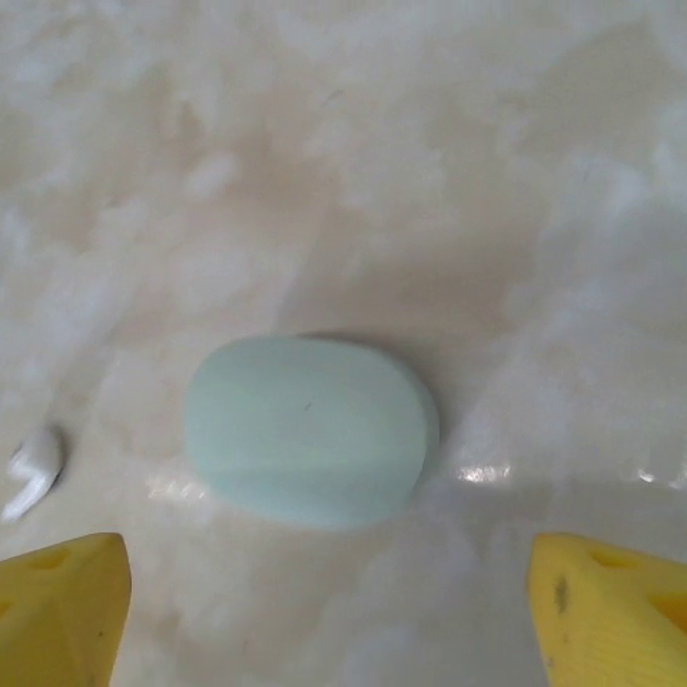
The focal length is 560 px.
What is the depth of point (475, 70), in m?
0.141
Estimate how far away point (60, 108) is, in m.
0.191
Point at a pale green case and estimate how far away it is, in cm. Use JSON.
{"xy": [308, 430], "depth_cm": 12.0}
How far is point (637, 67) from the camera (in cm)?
12.7
